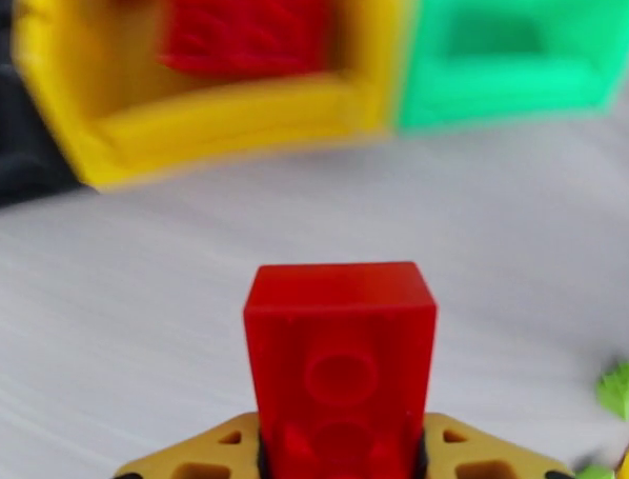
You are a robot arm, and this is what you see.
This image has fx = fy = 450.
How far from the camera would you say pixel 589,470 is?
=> 24.7 cm.
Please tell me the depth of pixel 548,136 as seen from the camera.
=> 21.5 cm.
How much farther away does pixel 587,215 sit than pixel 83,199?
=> 4.0 cm.
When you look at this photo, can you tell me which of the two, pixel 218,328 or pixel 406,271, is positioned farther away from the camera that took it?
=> Pixel 218,328.
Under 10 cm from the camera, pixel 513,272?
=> No.
